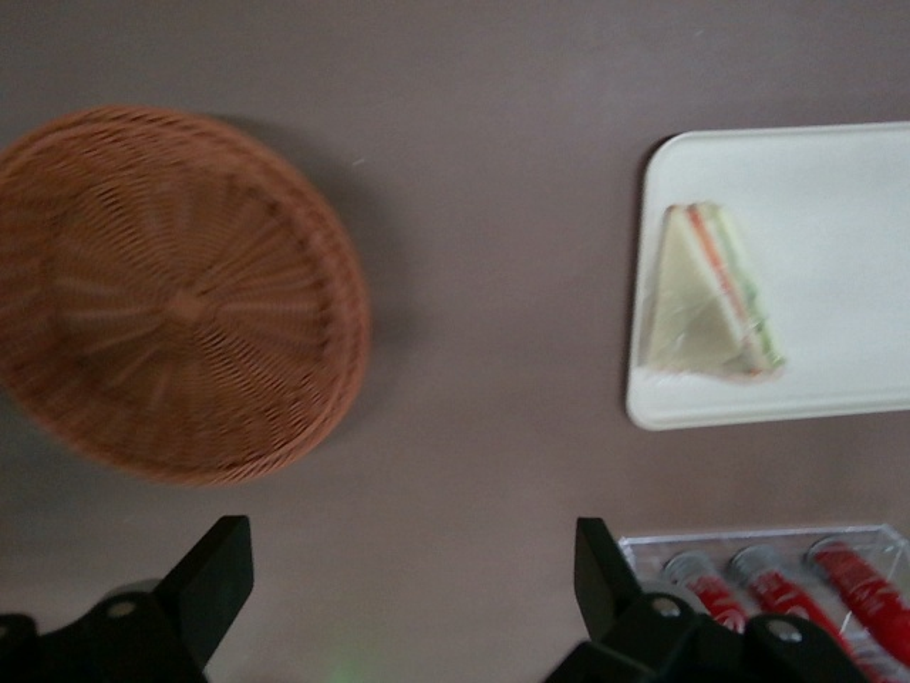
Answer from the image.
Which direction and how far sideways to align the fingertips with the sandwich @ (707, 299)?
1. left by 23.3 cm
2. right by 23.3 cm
2. right by 23.3 cm
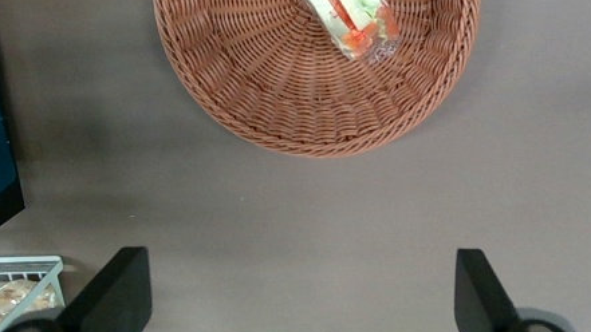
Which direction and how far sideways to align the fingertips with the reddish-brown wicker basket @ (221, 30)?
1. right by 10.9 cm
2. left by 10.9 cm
2. left by 10.9 cm
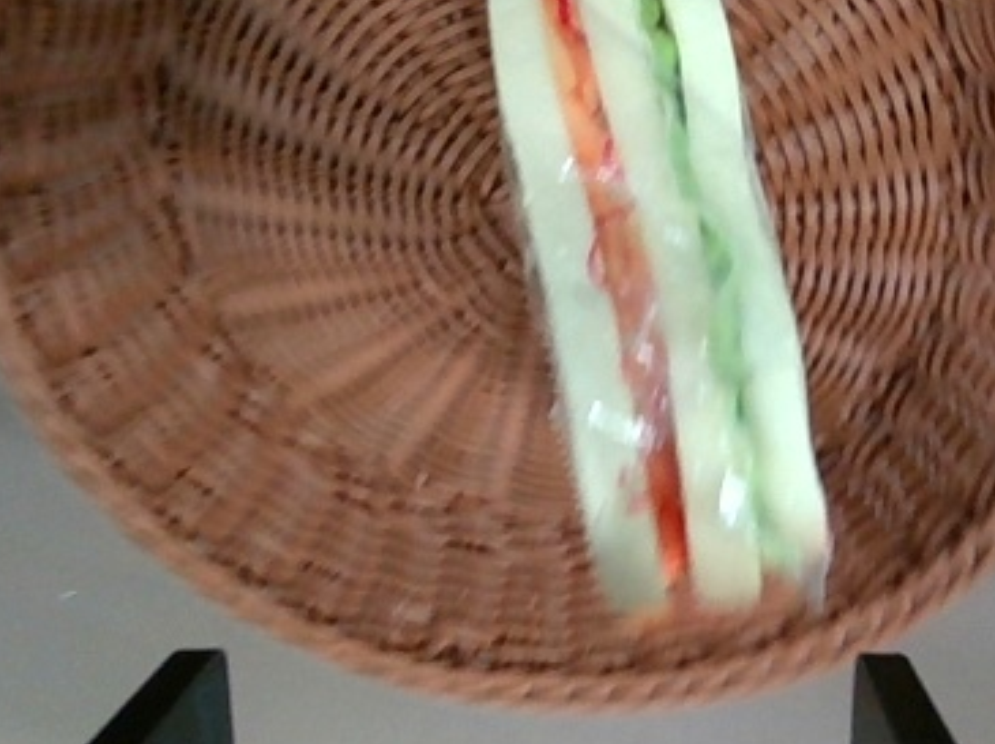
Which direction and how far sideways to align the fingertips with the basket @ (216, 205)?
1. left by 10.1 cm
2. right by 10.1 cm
1. left by 10.1 cm
